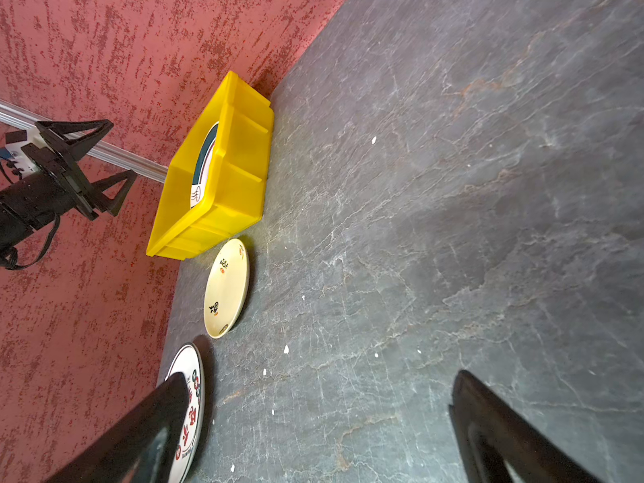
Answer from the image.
### Is the plate at (228, 279) still farther away than 0.7 m along the line the tool tip is pointing? Return a boolean.
false

### Would the yellow plastic bin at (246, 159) remain out ahead of the end effector after it moves 0.2 m forward? Return a boolean.
true

### Say whether the arm needs to shift left or right to align with the plate at (228, 279). Reply in plain English.
With respect to the fingers, the plate at (228, 279) is located on the left.

